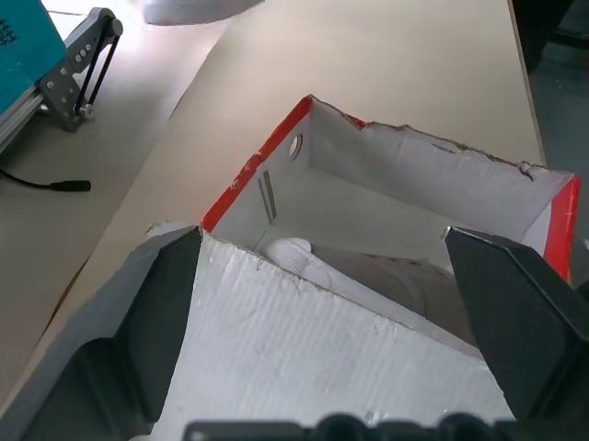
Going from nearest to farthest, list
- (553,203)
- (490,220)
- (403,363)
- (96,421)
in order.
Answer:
(96,421) → (403,363) → (553,203) → (490,220)

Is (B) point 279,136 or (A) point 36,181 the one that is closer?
(B) point 279,136

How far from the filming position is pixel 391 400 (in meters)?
0.17

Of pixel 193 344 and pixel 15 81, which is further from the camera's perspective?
pixel 15 81

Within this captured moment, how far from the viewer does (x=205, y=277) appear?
0.20 m

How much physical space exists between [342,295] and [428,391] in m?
0.06

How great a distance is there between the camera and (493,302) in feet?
0.26

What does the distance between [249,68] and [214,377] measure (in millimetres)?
373

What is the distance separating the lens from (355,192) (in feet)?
1.06

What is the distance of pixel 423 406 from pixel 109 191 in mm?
312

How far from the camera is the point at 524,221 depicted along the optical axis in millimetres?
263

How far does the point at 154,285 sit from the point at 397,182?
26.1 centimetres

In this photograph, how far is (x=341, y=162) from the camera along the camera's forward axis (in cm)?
31.5

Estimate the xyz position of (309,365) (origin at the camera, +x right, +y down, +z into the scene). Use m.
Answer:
(0.008, 0.071, 0.181)

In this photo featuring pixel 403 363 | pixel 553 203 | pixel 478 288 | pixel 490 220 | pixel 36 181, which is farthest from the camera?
pixel 36 181

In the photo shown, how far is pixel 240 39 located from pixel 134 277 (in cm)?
48.7

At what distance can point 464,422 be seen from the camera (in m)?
0.06

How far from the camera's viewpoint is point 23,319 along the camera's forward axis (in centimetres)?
26.9

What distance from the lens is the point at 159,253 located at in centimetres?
7.9

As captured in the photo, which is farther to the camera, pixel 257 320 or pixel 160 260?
pixel 257 320

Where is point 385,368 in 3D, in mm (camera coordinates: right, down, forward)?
(44, 70, 173)

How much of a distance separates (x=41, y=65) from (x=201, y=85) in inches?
6.21

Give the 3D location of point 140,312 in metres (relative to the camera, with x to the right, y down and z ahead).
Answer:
(-0.029, 0.017, 0.067)
